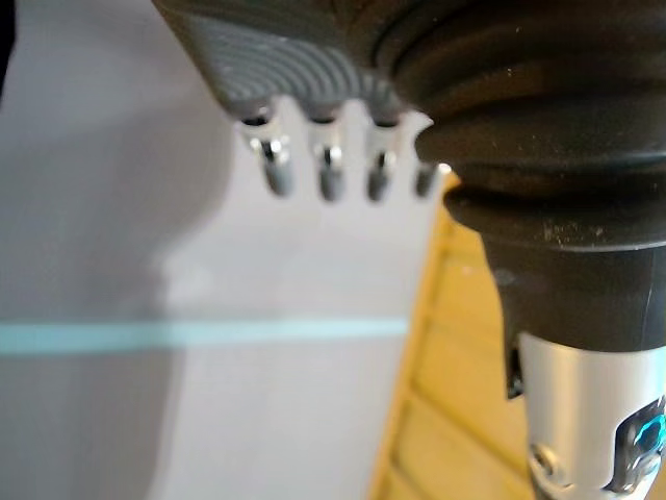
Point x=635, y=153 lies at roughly 11.4 cm from the camera.
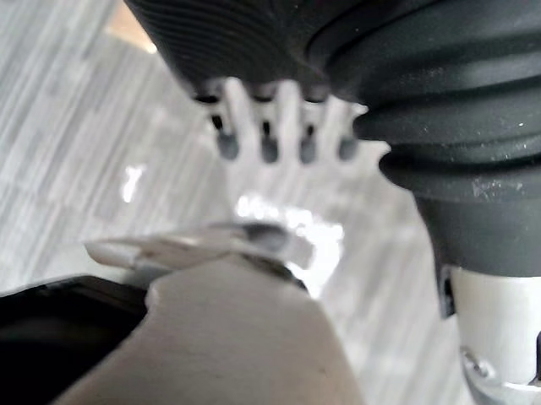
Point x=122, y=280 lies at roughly 15.8 cm from the camera.
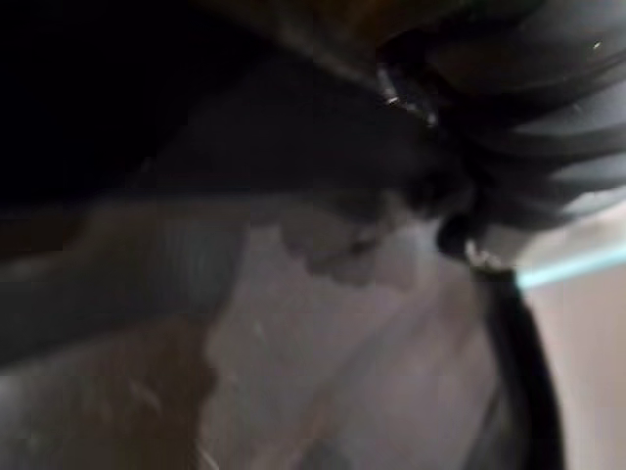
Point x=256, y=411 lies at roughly 7.5 cm from the camera.
